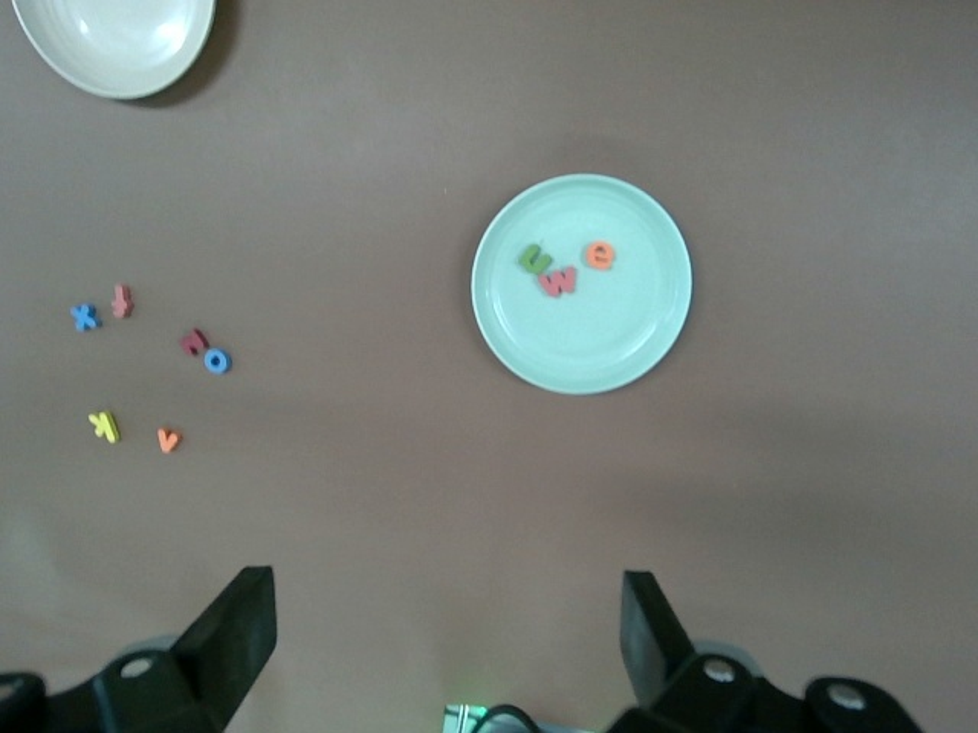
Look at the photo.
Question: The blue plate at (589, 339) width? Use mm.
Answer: Roughly 198 millimetres

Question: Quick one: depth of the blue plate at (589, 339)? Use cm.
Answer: Roughly 57 centimetres

